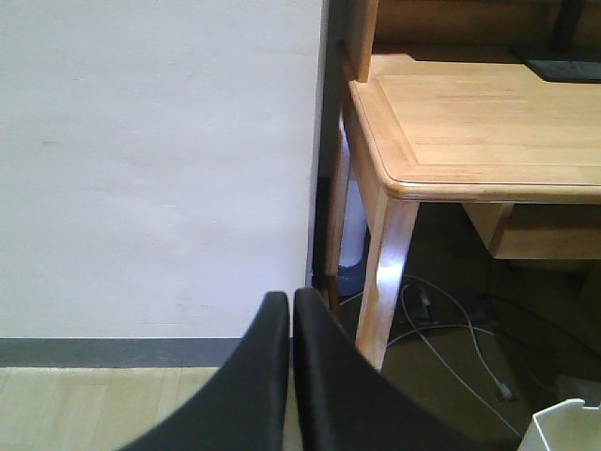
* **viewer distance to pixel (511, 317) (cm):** 136.9
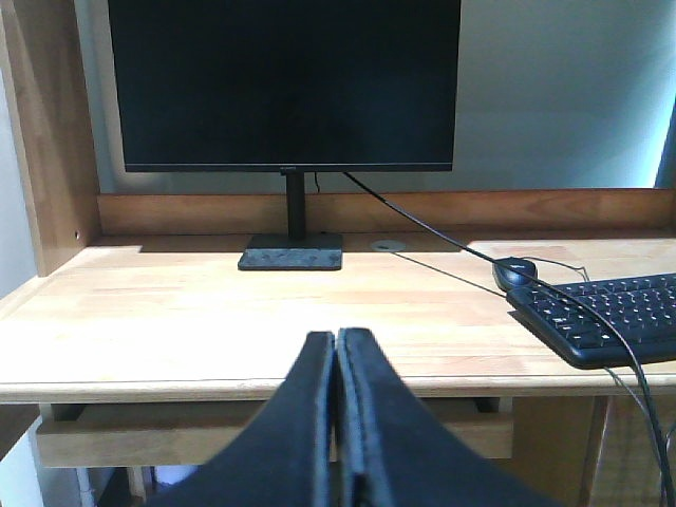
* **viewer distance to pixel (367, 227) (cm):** 105.1
